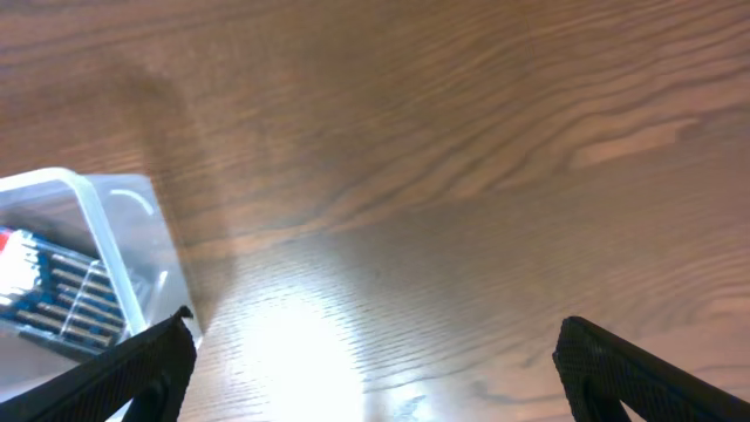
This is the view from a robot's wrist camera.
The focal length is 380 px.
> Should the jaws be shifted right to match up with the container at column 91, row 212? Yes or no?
no
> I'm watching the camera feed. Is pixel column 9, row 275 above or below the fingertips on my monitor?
above
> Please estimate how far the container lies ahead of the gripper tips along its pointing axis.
about 13.4 centimetres
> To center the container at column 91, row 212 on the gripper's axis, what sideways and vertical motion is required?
17.1 centimetres to the left and 2.6 centimetres down
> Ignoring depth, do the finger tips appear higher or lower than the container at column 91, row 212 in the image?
lower
